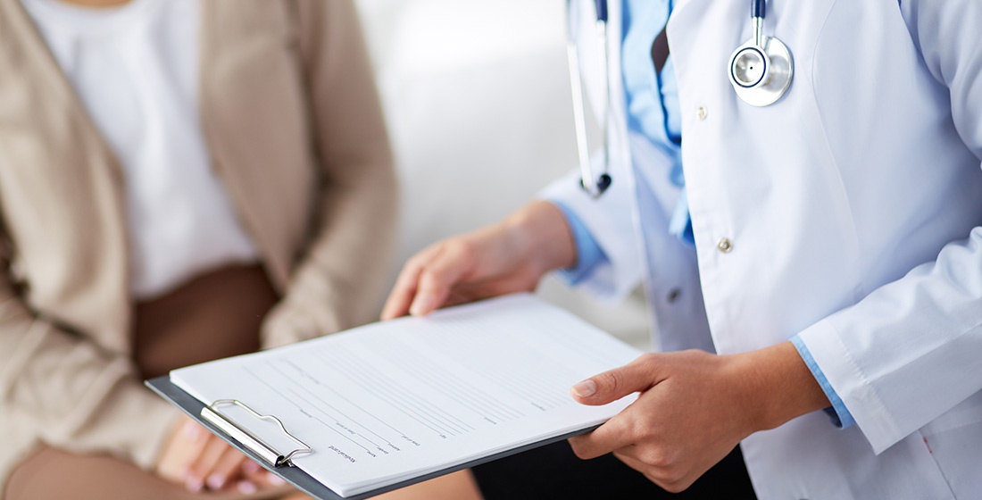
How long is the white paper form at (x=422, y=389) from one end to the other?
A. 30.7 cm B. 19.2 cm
A.
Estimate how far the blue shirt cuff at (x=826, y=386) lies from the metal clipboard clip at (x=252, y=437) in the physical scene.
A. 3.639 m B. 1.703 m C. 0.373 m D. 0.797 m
C.
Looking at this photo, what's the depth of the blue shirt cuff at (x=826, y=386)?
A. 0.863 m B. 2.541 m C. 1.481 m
A.
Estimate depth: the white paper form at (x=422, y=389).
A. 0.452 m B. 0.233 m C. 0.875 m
C.
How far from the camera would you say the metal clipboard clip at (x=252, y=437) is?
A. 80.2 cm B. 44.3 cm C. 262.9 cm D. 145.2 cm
A.
